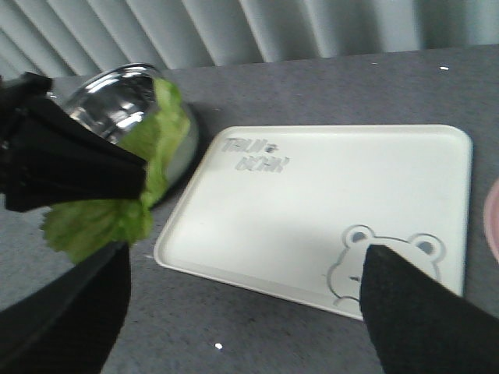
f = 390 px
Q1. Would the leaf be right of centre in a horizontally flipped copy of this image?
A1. yes

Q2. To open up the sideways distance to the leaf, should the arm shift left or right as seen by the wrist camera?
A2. right

